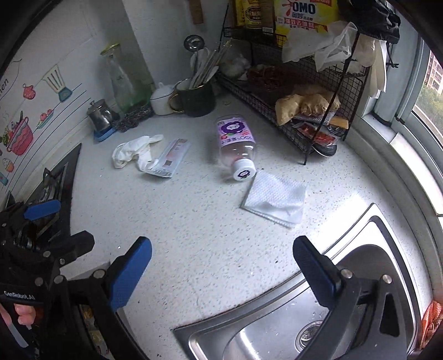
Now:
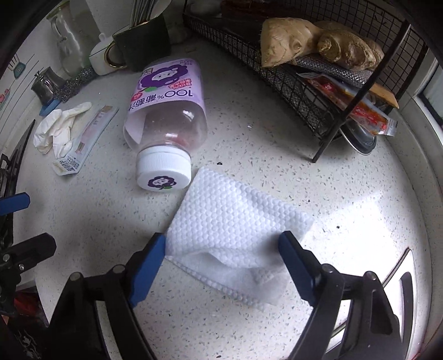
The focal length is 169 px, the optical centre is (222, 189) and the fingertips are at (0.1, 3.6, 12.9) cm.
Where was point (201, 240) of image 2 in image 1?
[263, 198]
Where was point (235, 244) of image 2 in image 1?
[277, 198]
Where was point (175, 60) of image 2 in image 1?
[234, 118]
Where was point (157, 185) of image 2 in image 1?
[241, 175]
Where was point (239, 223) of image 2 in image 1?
[278, 190]
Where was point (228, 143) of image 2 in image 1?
[264, 160]
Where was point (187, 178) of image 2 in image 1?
[254, 172]
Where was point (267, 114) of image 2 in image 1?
[279, 144]
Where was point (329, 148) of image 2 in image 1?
[311, 157]
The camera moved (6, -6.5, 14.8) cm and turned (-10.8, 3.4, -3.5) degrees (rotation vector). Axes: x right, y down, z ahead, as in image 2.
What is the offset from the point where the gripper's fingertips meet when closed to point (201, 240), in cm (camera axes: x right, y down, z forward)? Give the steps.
Match in image 1: (263, 198)
Lens distortion: small
Corrected for the turn = (263, 198) rotated by (10.8, -3.4, 3.5) degrees = (253, 168)
Shift in y = 168 - 240 = -72 px
Pixels from centre = 168 - 189 = -21 px
Depth = (focal length * move down - pixels from centre * move ahead) / shift = (169 * (-6.5) - (-21) * 14.8) / (-72) = (-1098.5 - (-310.8)) / (-72) = -787.7 / (-72) = 10.9 cm
Right of the camera ≈ -1.4 cm
Down from the camera ≈ 3.5 cm
From the fingertips = (right, down, depth) - fingertips = (-1.4, 3.5, 10.9) - (0.1, 3.6, 12.9) = (-1.5, -0.1, -2.0) cm
Between the fingers? yes
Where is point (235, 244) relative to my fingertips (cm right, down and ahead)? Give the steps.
Match in image 1: (277, 198)
Lens distortion: small
Corrected for the turn = (277, 198) rotated by (10.8, -3.4, 3.5) degrees = (267, 169)
Shift in y = 169 - 244 = -75 px
Pixels from centre = 169 - 189 = -20 px
Depth = (focal length * move down - pixels from centre * move ahead) / shift = (169 * (-6.5) - (-20) * 14.8) / (-75) = (-1098.5 - (-296)) / (-75) = -802.5 / (-75) = 10.7 cm
Right of the camera = (x - centre x) * depth / focal length = (235 - 222) * 10.7 / 169 = 0.8 cm
Down from the camera = (y - centre y) * depth / focal length = (244 - 189) * 10.7 / 169 = 3.5 cm
From the fingertips = (right, down, depth) - fingertips = (0.8, 3.5, 10.7) - (0.1, 3.6, 12.9) = (0.7, -0.1, -2.2) cm
Between the fingers? yes
